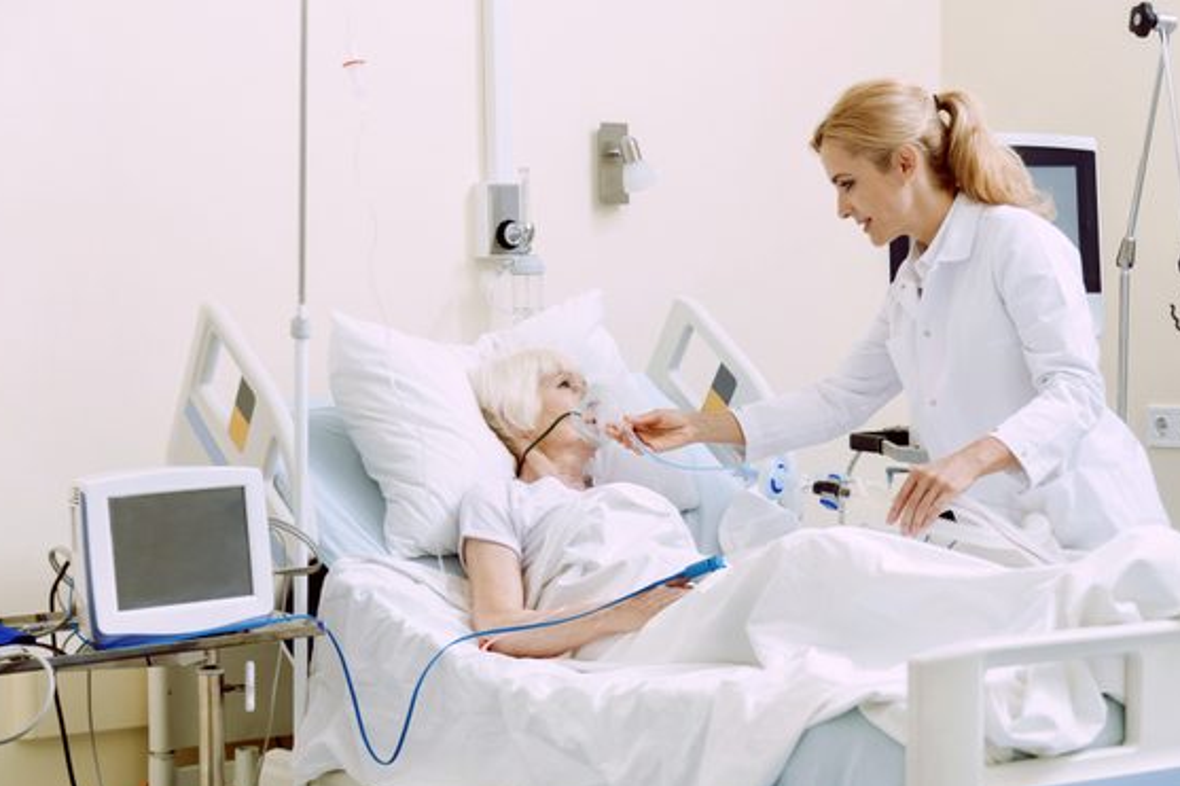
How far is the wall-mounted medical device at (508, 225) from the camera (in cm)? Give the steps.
Edge pixels: (504, 181), (504, 259)
Actual size ≈ 15.7 cm
Apparent size = 259 - 181 = 78 px
Focal length ≈ 1780 px
Depth = focal length × actual size / apparent size = 1780 × 15.7 / 78 = 358.3 cm
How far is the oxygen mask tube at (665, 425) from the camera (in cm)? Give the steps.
Edge pixels: (574, 414), (741, 445)
Actual size ≈ 29.8 cm
Apparent size = √((741 - 574)² + (445 - 414)²) = 170 px
Depth = focal length × actual size / apparent size = 1780 × 29.8 / 170 = 312.0 cm
